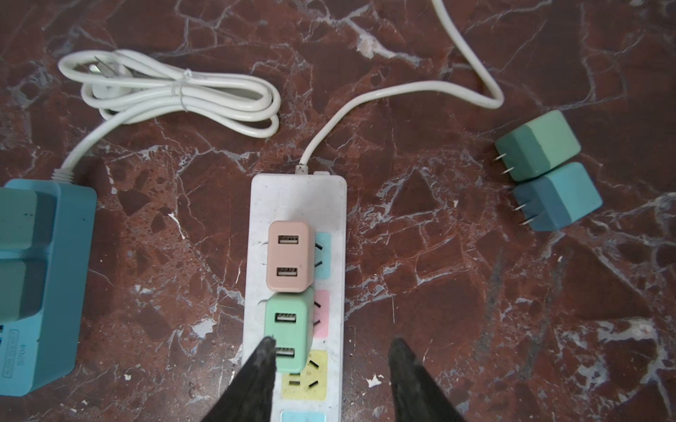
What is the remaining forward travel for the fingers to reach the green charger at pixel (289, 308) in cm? 4.1 centimetres
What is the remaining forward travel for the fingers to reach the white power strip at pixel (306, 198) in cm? 11.5 centimetres
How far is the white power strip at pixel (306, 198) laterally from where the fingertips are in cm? left 1.6 centimetres
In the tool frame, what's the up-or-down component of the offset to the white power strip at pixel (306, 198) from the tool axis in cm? up 1.0 centimetres
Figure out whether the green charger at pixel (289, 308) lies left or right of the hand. left
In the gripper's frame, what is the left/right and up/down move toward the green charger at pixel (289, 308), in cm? left 2.1 centimetres, then down 2.3 centimetres
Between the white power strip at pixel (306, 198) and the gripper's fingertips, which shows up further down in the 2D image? the gripper's fingertips
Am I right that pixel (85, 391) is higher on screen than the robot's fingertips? no
